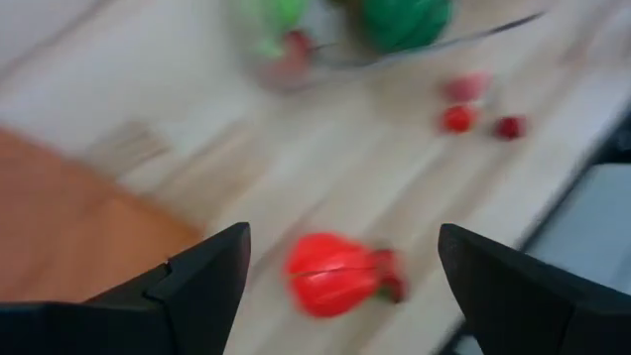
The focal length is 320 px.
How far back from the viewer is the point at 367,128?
0.866 ft

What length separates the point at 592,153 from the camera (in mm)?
368

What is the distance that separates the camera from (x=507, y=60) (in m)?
0.32

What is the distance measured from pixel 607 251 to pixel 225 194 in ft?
1.50

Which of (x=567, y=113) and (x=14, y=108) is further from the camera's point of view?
(x=567, y=113)

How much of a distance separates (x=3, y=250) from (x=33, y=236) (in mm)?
15

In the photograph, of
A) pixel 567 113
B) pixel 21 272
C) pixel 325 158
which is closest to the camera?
pixel 21 272

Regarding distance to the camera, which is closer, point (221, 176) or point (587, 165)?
point (221, 176)

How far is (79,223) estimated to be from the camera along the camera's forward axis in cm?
18.8

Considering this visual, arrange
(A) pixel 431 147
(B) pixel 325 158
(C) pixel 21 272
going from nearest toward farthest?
1. (C) pixel 21 272
2. (B) pixel 325 158
3. (A) pixel 431 147

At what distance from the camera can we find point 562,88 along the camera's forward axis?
0.34 metres

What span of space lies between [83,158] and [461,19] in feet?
1.05

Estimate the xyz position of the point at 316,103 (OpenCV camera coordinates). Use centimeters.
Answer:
(0.1, -5.7, 24.7)

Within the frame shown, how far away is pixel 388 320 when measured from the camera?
28.1 centimetres

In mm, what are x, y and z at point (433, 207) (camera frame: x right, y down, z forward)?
(107, 28, 292)

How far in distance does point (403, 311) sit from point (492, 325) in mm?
226

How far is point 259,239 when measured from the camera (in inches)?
9.34

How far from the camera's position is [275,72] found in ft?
0.77

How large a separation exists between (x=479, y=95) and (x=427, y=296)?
19.6 centimetres

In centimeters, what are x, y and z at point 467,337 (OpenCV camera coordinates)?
(14.9, 15.7, 31.1)

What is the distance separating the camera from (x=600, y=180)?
0.37m

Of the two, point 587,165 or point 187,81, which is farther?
point 587,165

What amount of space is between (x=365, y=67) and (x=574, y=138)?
0.27 meters
